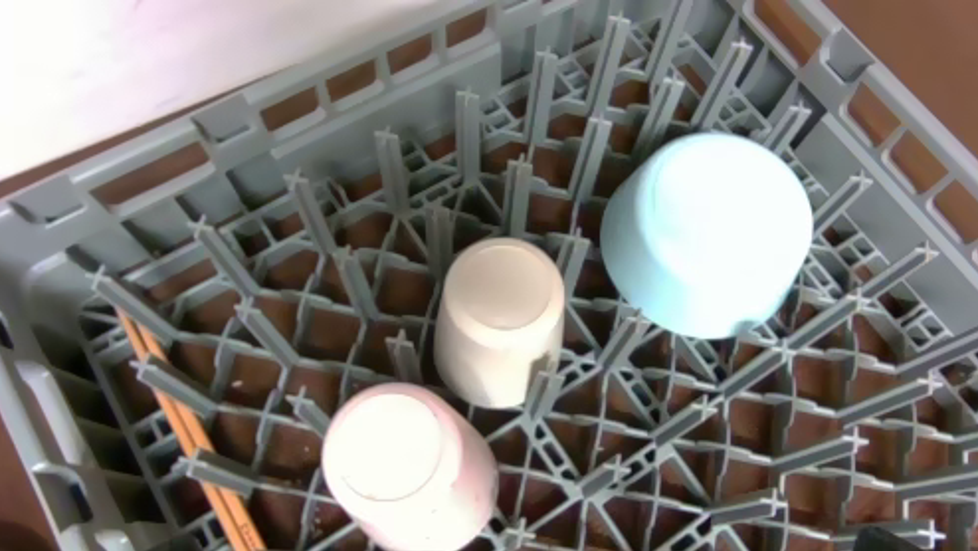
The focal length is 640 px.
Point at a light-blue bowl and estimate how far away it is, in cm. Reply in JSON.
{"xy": [703, 228], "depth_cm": 33.4}
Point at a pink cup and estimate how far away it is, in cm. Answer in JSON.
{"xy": [406, 466], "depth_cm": 25.1}
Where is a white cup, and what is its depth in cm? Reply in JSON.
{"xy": [497, 320], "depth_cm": 29.7}
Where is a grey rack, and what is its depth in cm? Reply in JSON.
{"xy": [68, 260], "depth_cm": 35.3}
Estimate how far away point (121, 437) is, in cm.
35.6
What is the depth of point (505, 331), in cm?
29.6
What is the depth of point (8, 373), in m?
0.288
